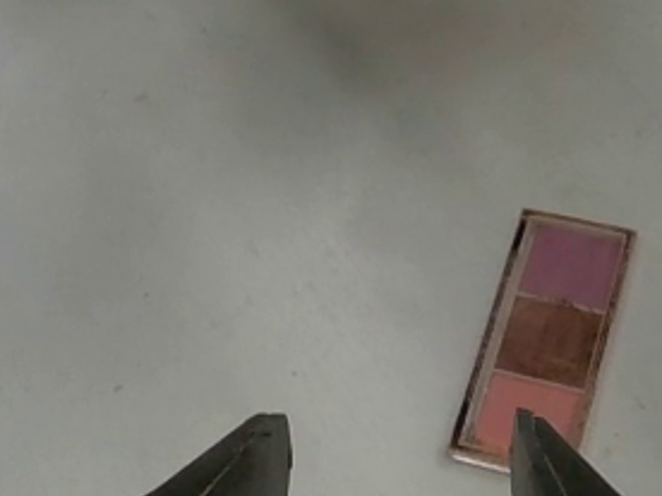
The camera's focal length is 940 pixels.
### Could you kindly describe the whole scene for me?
A pale, lightly marked surface fills most of the view, with a blurry shadowed area near the top. A narrow palette with three coloured sections lies at a slant on the right. Two dark gripper tips reach in from the bottom edge.

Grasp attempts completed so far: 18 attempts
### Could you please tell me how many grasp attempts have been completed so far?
So far, 18 grasp attempts have been completed.

### Using depth, how far is the point at (x=413, y=485) from the pink-and-brown palette @ (x=548, y=334)?
They're about 7.5cm apart.

### Checking: how far is the pink-and-brown palette @ (x=548, y=334) from my camera right now?
That's 34.6cm.

### Estimate how far the point at (x=77, y=341) lies from the point at (x=370, y=46) in the physical scene.
Just about 18.4cm.

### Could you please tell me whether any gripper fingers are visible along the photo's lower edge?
Yes, two dark fingers.

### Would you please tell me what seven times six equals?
Forty-two.

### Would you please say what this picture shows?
The picture shows a slim makeup-style palette with purple, brown and pink sections lying on a pale grey surface, with two dark gripper fingers in front.

